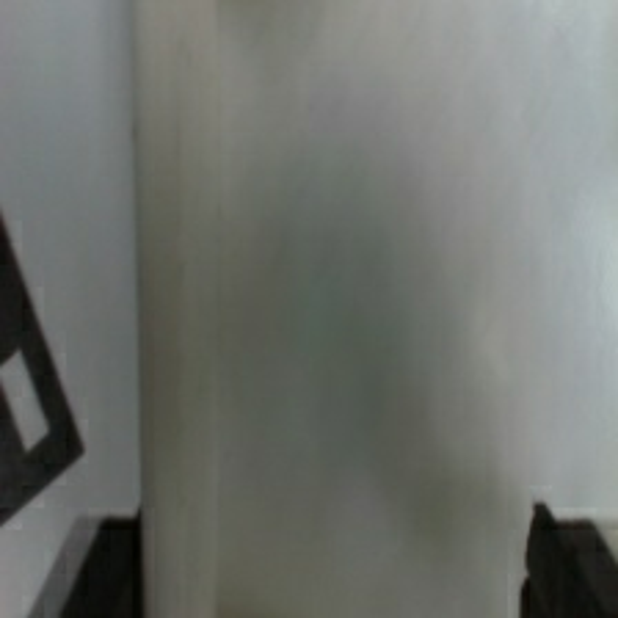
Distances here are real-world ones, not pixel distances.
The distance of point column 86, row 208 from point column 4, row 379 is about 32 mm.
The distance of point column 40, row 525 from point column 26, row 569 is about 8 mm.
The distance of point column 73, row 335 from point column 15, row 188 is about 22 mm.
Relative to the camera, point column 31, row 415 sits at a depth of 104 mm.
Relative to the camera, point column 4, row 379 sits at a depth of 103 mm.
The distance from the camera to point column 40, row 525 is 108 mm.
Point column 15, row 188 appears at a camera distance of 97 mm.
